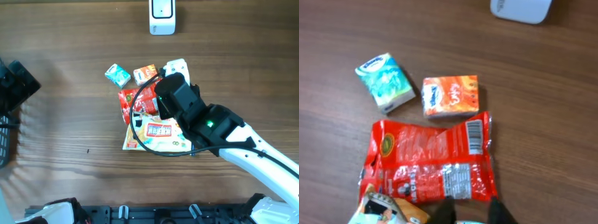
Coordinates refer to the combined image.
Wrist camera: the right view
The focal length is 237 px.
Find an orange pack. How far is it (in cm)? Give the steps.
Location: (450, 95)
Edge pixels: (422, 98), (478, 95)
Apparent size = √((478 - 422)² + (98 - 95)²) = 56 px
Real size ≈ 7.4 cm
Distance from the camera = focal length · real size / apparent size = 237 · 7.4 / 56 = 31.3 cm
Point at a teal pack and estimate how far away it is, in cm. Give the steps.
Location: (385, 81)
Edge pixels: (371, 60), (400, 104)
Apparent size = √((400 - 371)² + (104 - 60)²) = 53 px
Real size ≈ 7.5 cm
Distance from the camera = focal length · real size / apparent size = 237 · 7.5 / 53 = 33.5 cm
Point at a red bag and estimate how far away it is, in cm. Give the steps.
Location: (431, 161)
Edge pixels: (363, 167), (490, 156)
Apparent size = √((490 - 363)² + (167 - 156)²) = 127 px
Real size ≈ 15.5 cm
Distance from the camera = focal length · real size / apparent size = 237 · 15.5 / 127 = 28.9 cm
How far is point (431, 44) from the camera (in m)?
0.375
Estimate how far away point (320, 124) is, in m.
0.327
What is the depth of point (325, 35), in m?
0.385
